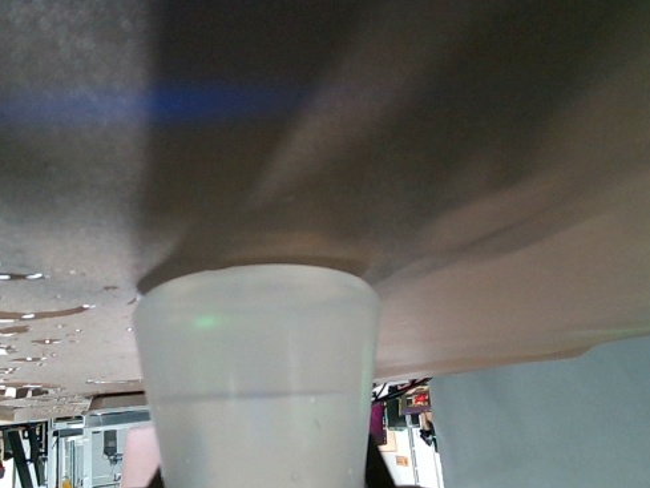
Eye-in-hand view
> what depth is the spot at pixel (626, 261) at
6.5 inches
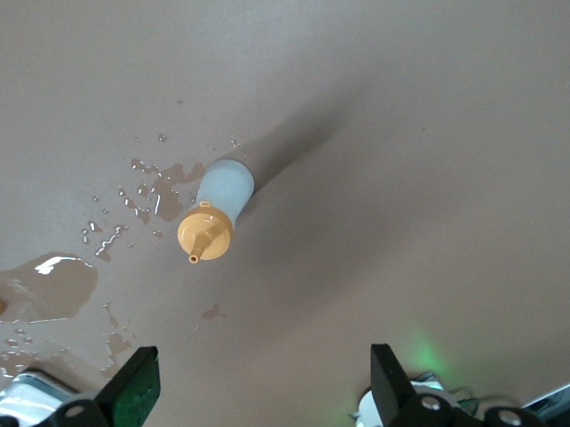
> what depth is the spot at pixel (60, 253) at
21.9 inches
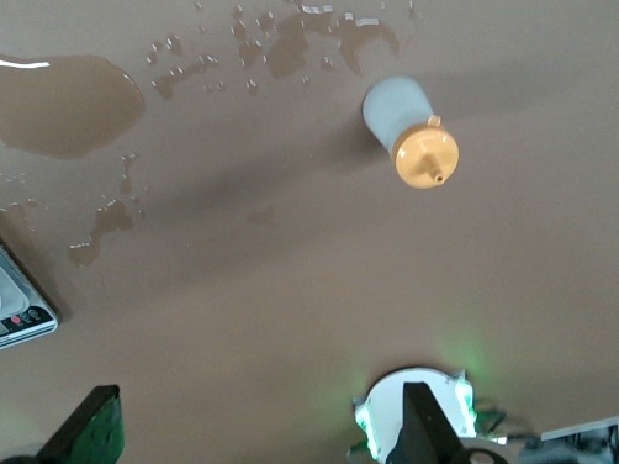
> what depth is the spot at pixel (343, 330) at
28.0 inches
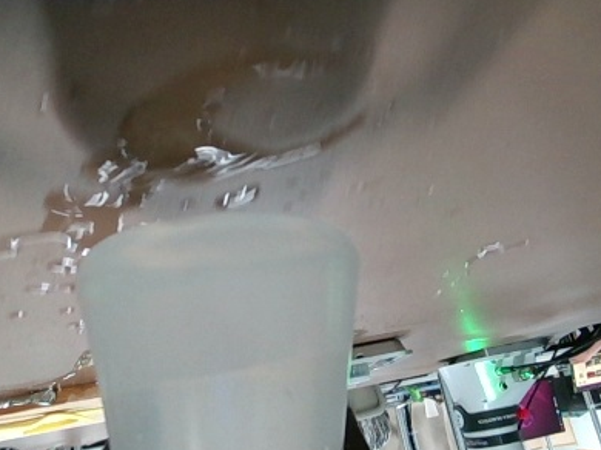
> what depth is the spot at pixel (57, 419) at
23.4 inches
